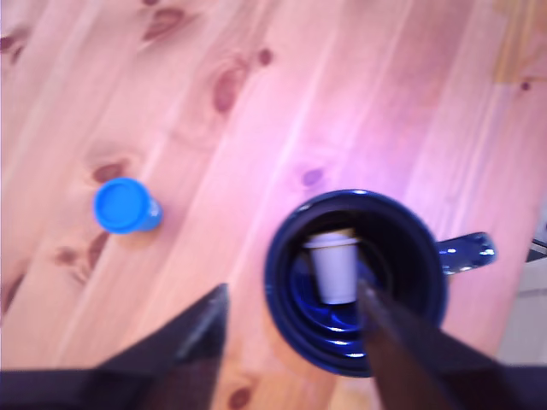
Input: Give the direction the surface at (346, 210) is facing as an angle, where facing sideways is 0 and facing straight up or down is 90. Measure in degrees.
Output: 8
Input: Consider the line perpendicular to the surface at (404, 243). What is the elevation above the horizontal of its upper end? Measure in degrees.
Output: 2
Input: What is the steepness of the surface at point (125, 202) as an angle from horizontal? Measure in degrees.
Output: 0
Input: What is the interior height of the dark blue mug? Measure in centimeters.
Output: 9.0
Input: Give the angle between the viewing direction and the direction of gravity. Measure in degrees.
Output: 11
